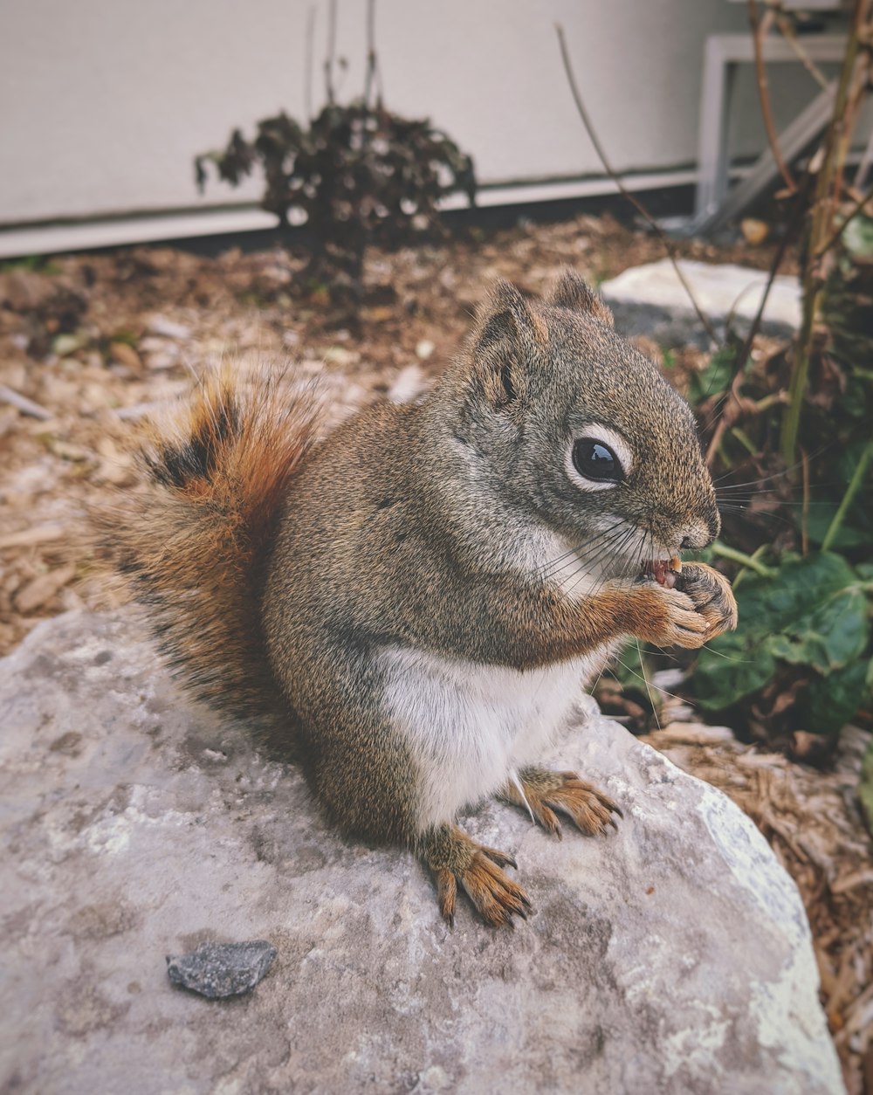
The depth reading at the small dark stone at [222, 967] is 30.7 centimeters.
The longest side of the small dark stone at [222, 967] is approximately 2.4 centimeters.
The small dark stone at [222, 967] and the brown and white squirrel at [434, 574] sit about 10.6 centimeters from each other.
